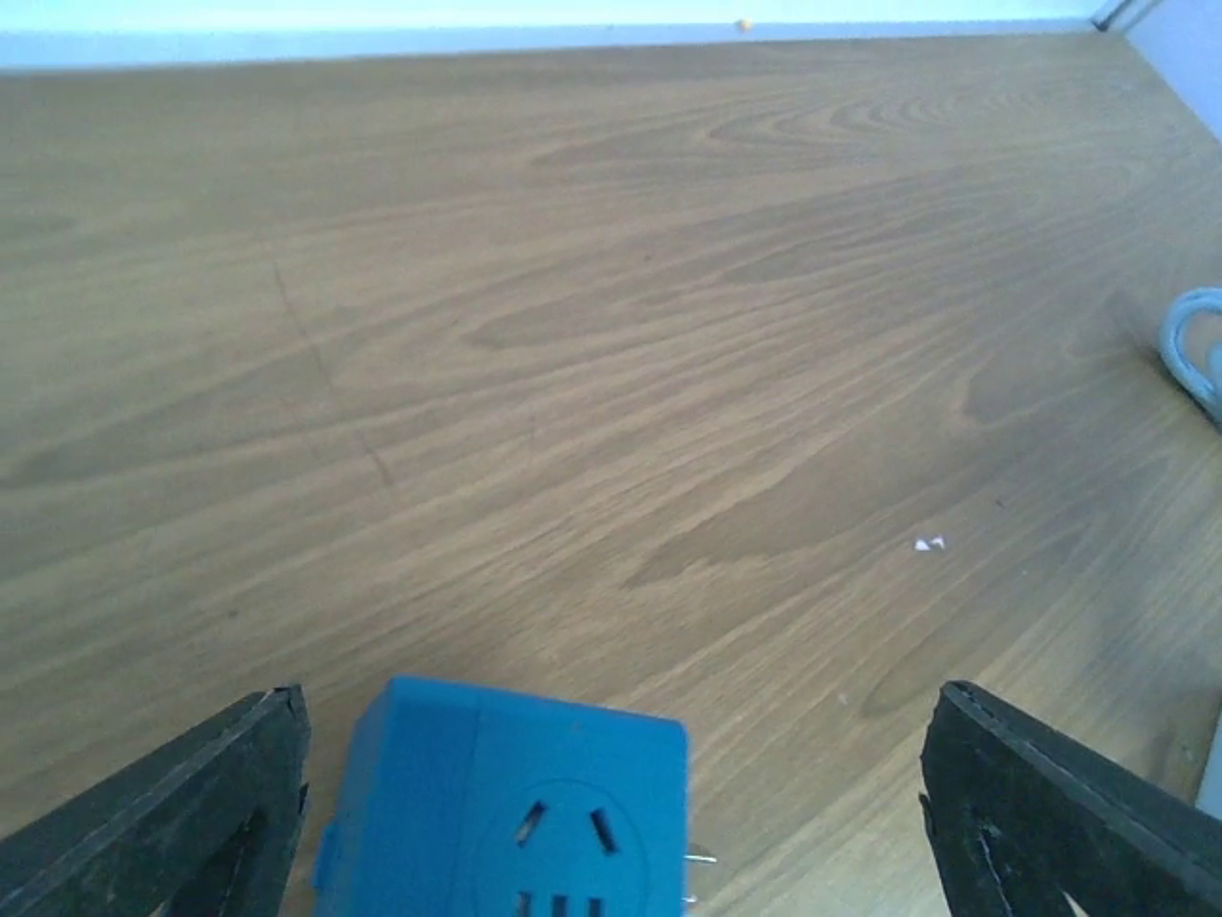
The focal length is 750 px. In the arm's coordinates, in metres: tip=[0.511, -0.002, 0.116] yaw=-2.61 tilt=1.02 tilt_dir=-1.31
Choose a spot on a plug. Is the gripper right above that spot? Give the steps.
Plug: at (493, 803)
Spot straight below the gripper: (521, 777)
Offset right in the image ≈ -0.004 m
Offset up in the image ≈ -0.005 m
Image right, in the arm's axes = (cos(yaw), sin(yaw)) = (cos(-2.61), sin(-2.61)) = (-0.862, -0.507)
Image up, in the arm's axes = (-sin(yaw), cos(yaw)) = (0.507, -0.862)
Move = offset right × image right + offset up × image up = -0.004 × (-0.862, -0.507) + (-0.005) × (0.507, -0.862) = (0.001, 0.006) m
New position = tip + move = (0.511, -0.002) + (0.001, 0.006) = (0.512, 0.004) m
Distance to move = √(0.001² + 0.006²) = 0.006 m
Lined up (within 0.02 m)? 0.006 < 0.02, so yes
